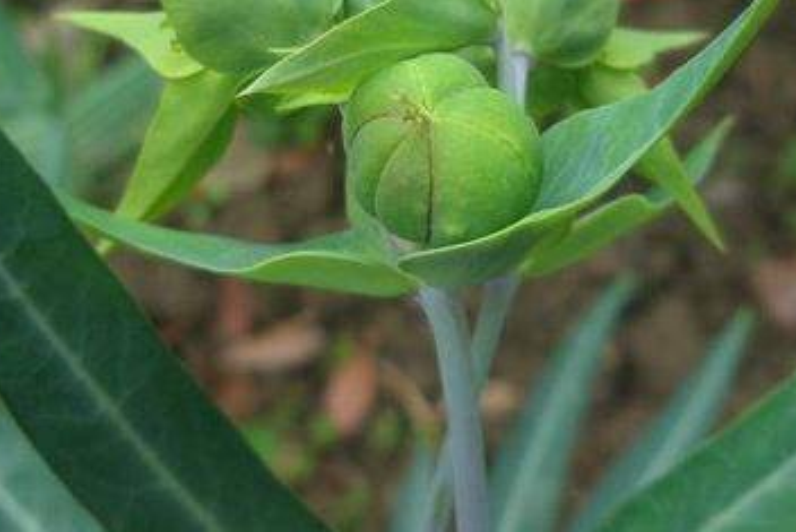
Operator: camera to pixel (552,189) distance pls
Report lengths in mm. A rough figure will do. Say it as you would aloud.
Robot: one hundred sixty-three millimetres
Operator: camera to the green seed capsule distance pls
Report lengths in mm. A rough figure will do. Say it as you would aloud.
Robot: one hundred fifty-eight millimetres
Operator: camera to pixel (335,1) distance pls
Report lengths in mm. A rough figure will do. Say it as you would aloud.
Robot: one hundred seventy millimetres
